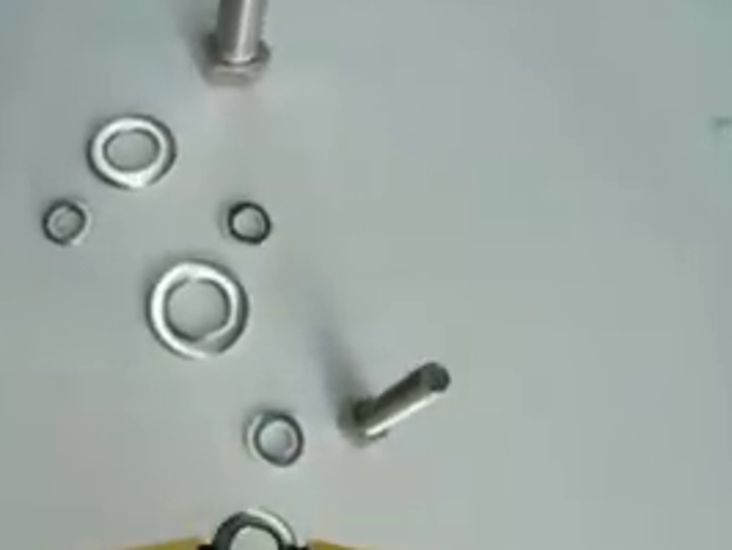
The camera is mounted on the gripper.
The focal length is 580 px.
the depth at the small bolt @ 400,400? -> approximately 16.2cm
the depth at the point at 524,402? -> approximately 22.0cm
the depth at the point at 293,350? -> approximately 19.9cm
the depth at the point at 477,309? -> approximately 23.0cm
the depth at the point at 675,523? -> approximately 22.2cm
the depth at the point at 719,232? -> approximately 31.5cm
